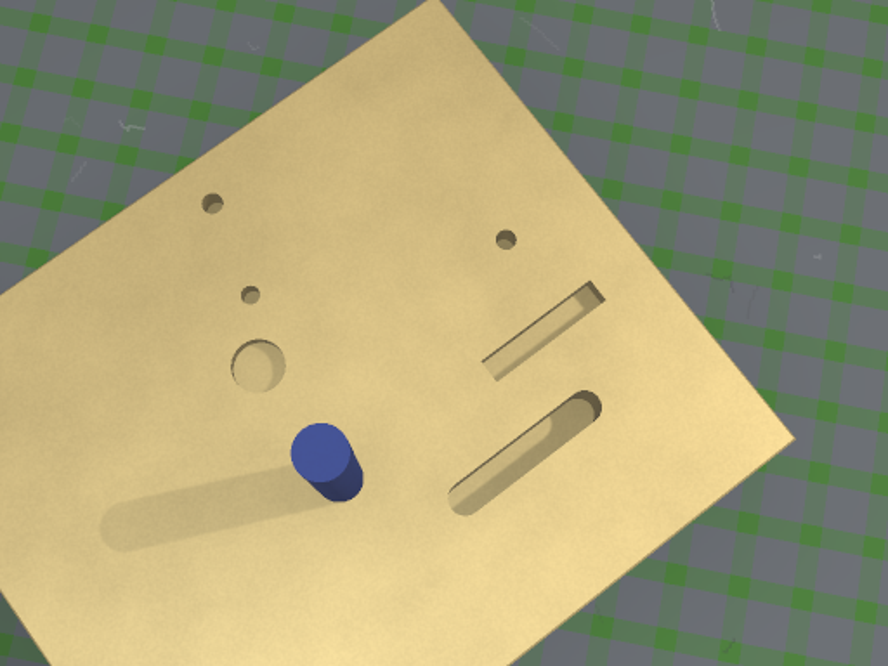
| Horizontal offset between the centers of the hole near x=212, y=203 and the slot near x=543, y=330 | 8.4 cm |
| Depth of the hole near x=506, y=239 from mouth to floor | 0.8 cm |
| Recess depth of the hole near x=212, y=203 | 0.8 cm |
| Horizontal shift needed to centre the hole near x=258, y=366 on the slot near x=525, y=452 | 6.5 cm |
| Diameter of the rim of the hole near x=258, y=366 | 1.3 cm |
